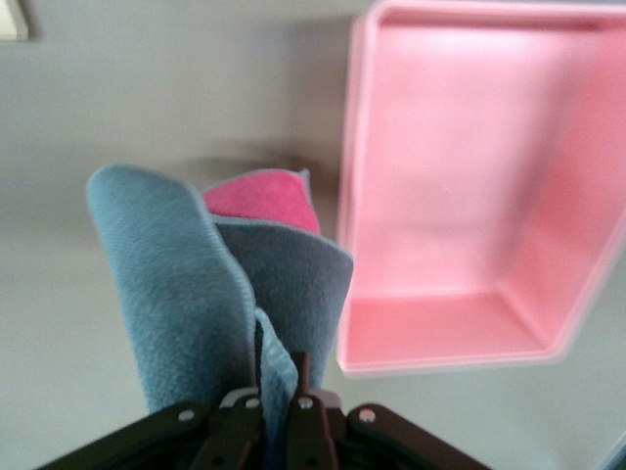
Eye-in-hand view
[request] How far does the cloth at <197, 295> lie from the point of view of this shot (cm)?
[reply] 15.4 centimetres
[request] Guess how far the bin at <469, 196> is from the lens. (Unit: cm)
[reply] 40.3 centimetres
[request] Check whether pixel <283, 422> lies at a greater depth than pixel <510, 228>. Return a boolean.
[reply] False
